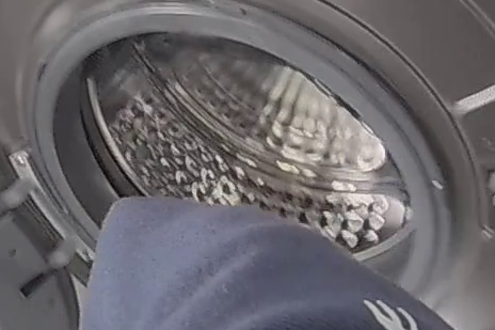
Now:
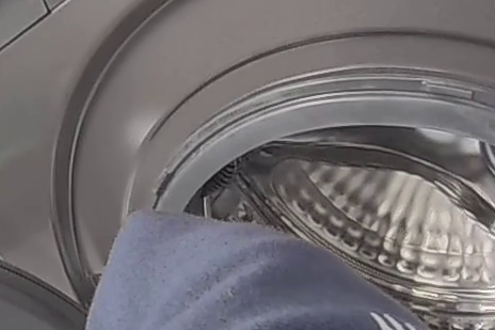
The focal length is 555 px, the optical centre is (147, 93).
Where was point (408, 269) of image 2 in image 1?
[275, 144]
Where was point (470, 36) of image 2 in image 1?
out of view
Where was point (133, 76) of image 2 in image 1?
out of view
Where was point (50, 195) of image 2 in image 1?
out of view
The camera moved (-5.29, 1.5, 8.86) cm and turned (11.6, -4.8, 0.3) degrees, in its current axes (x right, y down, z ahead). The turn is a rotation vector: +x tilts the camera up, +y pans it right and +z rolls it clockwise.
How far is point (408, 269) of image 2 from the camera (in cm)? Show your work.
In image 1: (275, 144)
Lens distortion: too large to triangulate
Depth by eye ≈ 58.6 cm
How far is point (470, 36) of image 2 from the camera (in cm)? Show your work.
In image 1: out of view, so can't triangulate
Depth by eye ≈ 20.3 cm
